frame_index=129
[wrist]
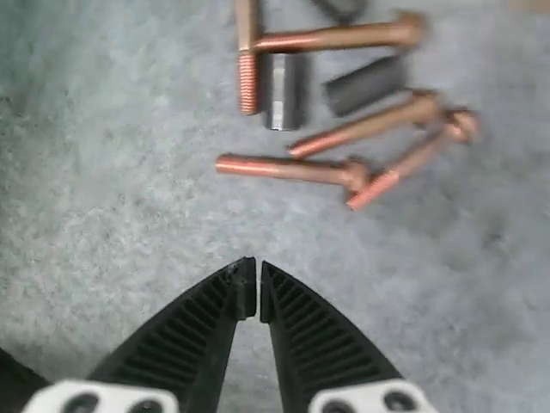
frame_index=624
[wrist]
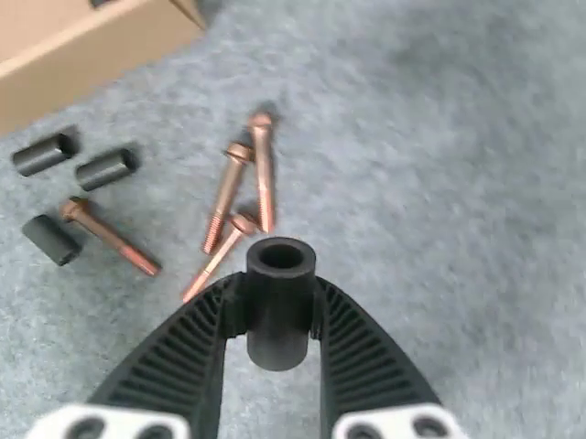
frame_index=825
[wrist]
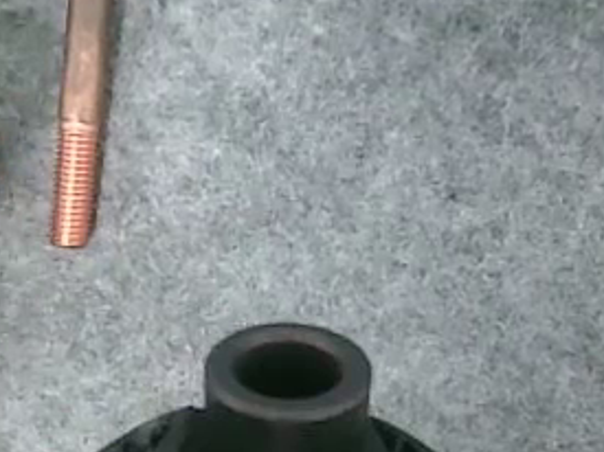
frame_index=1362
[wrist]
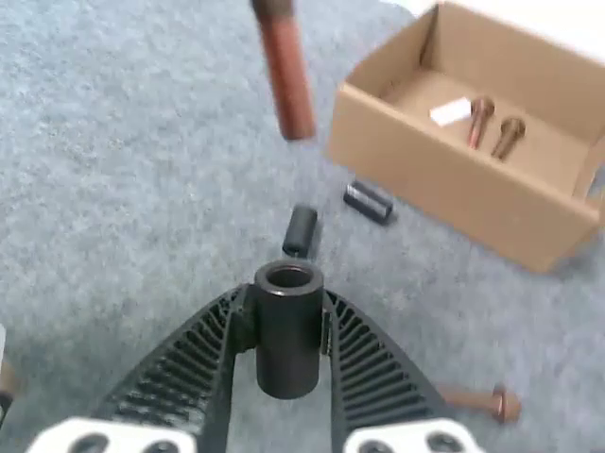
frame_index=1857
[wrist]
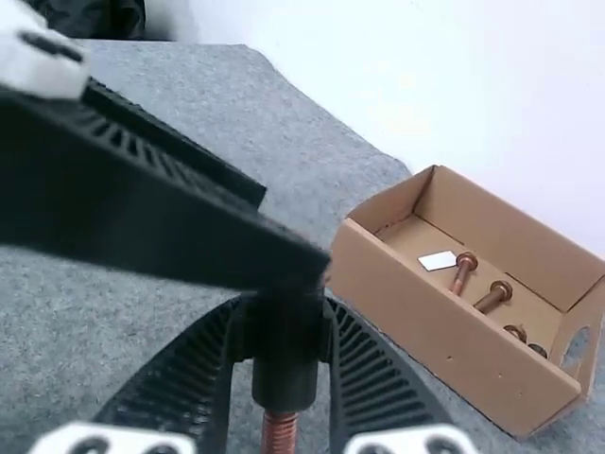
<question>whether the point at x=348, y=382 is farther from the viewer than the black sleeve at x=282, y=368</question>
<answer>no</answer>
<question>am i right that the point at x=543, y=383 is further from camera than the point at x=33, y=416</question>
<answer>yes</answer>
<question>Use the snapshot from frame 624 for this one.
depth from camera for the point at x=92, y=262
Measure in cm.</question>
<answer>28.5 cm</answer>
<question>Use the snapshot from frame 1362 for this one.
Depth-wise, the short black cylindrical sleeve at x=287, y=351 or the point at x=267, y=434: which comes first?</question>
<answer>the short black cylindrical sleeve at x=287, y=351</answer>
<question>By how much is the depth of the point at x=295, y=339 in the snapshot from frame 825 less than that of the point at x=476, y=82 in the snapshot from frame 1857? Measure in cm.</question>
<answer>34.6 cm</answer>
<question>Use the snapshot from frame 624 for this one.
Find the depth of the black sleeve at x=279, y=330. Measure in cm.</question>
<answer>12.0 cm</answer>
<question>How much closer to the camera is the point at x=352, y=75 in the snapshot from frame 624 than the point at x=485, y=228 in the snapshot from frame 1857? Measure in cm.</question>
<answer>18.8 cm</answer>
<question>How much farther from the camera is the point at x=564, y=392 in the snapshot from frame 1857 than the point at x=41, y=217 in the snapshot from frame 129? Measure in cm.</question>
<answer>5.2 cm</answer>
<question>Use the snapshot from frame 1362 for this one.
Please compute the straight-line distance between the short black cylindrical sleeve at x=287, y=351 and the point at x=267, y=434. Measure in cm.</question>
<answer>13.7 cm</answer>
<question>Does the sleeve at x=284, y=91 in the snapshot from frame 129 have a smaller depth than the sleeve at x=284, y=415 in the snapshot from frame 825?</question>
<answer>no</answer>
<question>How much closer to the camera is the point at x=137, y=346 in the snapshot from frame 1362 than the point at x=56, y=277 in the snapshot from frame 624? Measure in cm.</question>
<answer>4.7 cm</answer>
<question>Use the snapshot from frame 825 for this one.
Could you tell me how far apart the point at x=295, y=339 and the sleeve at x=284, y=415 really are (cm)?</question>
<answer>1.8 cm</answer>
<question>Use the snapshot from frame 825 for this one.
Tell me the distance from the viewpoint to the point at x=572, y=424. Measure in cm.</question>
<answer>22.6 cm</answer>
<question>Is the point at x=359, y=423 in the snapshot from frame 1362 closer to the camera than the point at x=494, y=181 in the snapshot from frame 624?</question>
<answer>yes</answer>
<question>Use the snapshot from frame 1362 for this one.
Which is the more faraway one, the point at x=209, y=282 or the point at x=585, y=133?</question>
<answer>the point at x=585, y=133</answer>
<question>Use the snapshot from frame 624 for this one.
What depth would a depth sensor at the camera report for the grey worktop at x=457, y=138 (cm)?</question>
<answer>25.1 cm</answer>
